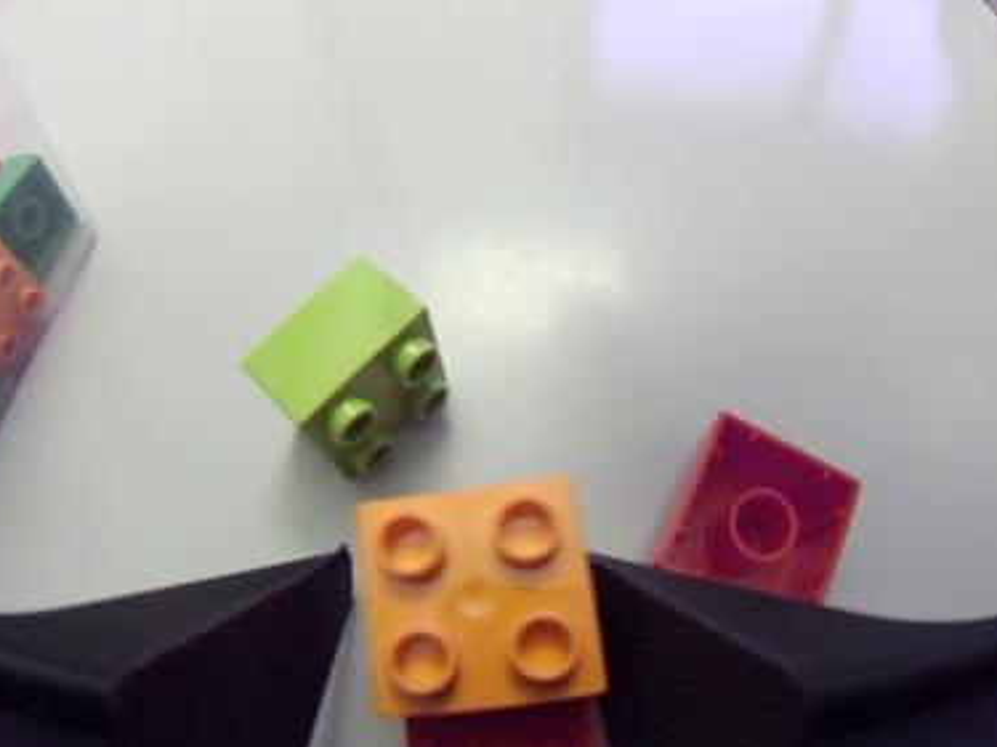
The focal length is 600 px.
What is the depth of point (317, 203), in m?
0.16
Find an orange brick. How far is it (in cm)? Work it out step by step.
Position in the image: (477, 599)
Edges: (362, 615), (591, 585)
Size in the image = √((591 - 362)² + (615 - 585)²) = 231 px
True size ≈ 3.1 cm
Depth = focal length × true size / size in the image = 600 × 3.1 / 231 = 8.1 cm
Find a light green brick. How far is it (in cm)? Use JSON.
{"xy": [352, 365], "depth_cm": 10.4}
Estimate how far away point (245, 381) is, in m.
0.14
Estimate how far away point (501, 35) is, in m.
0.19
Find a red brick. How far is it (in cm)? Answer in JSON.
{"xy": [759, 509], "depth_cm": 9.8}
